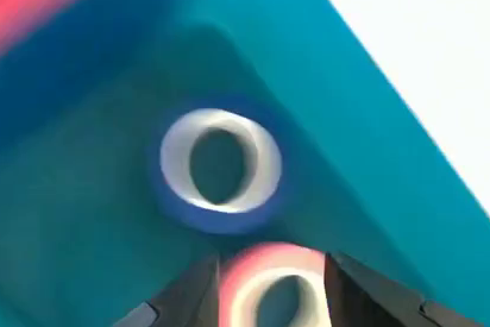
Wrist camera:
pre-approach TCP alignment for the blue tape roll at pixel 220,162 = 0.9 inches left / 0.4 inches up
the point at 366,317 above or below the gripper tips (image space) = below
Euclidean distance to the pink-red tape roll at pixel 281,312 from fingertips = 3.5 inches
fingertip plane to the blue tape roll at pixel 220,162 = 3.3 inches
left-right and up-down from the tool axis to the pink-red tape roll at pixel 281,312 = 0.3 inches right / 2.4 inches down
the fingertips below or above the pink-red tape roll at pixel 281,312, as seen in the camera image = above
